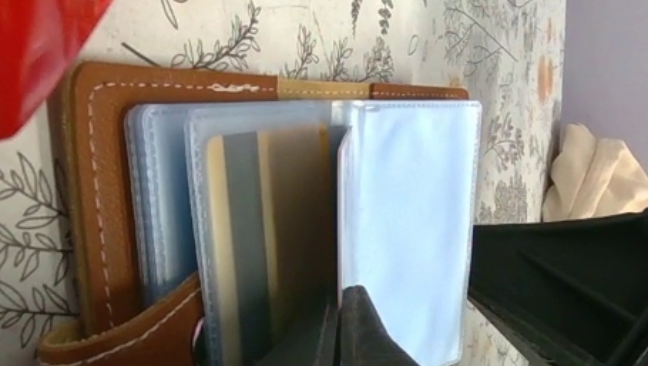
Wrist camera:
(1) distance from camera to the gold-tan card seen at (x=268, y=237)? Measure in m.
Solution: 0.128m
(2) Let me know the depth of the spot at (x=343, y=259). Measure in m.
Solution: 0.144m
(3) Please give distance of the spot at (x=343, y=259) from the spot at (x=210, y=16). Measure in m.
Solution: 0.061m
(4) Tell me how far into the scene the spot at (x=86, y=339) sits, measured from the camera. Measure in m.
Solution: 0.096m
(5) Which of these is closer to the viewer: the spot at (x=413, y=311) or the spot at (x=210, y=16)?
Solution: The spot at (x=210, y=16)
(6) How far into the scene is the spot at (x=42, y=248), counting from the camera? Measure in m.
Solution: 0.095m
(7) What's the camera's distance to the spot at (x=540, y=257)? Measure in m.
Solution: 0.222m
